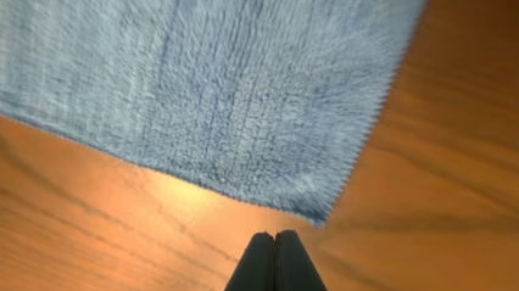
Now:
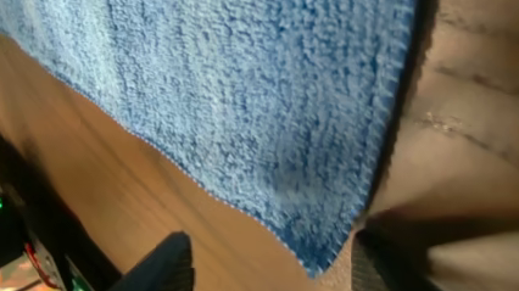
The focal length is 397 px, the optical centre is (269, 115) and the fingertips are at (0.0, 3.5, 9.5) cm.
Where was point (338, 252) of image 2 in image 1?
[330, 212]
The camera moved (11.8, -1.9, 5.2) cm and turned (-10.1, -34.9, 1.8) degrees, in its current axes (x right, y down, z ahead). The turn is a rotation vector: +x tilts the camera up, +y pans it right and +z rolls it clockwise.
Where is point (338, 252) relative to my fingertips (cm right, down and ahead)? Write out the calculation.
Match in image 1: (330, 212)
Lens distortion: small
Corrected for the turn = (330, 212) rotated by (10.1, 34.9, -1.8) degrees = (643, 152)
Shift in x = 643 - 338 = 305 px
Pixels from centre = 643 - 269 = 374 px
Depth = (focal length * move right - pixels from centre * move ahead) / shift = (397 * 11.8 - 374 * 5.2) / 305 = (4684.6 - 1944.8) / 305 = 2739.8 / 305 = 9.0 cm
Right of the camera = (x - centre x) * depth / focal length = (338 - 269) * 9.0 / 397 = 1.6 cm
Down from the camera = (y - centre y) * depth / focal length = (252 - 115) * 9.0 / 397 = 3.1 cm
From the fingertips = (right, down, depth) - fingertips = (1.6, 3.1, 9.0) - (0.0, 3.5, 9.5) = (1.6, -0.4, -0.5) cm
Would the fingertips close on that exact spot? yes
